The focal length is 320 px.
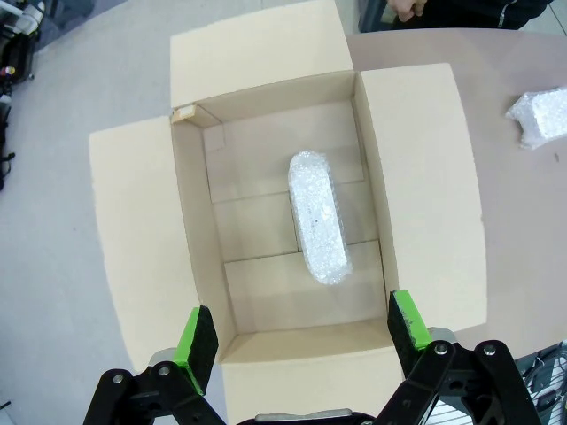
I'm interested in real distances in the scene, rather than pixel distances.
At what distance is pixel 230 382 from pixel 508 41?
725mm

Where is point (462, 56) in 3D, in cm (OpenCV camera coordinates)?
(29.6, -26.3, 42.2)

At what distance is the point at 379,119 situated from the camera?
13.80 inches

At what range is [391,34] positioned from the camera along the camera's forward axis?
43.9 centimetres

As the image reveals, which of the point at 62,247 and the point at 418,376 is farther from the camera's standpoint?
the point at 62,247

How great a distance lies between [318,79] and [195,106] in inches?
6.29

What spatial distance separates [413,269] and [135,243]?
351mm

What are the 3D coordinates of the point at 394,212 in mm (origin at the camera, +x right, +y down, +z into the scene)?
(129, -5, 356)

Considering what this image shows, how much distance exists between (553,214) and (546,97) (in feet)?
0.659

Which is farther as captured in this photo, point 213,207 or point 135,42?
point 135,42

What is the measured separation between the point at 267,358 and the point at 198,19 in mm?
1549

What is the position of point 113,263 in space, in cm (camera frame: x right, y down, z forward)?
(-22.7, 6.4, 38.5)

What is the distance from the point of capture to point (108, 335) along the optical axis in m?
1.512

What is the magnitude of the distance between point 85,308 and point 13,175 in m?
1.040

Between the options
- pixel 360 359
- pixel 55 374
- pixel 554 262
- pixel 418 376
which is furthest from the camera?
pixel 55 374

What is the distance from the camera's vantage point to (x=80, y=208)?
148.2 centimetres

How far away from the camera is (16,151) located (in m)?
1.562

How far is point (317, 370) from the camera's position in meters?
0.388

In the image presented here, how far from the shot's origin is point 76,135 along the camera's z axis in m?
1.469

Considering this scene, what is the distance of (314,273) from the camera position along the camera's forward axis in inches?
15.90

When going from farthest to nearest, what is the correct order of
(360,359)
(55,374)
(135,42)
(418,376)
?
(55,374) → (135,42) → (360,359) → (418,376)

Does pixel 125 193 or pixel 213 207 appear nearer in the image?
pixel 125 193

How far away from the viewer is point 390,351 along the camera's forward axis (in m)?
0.372
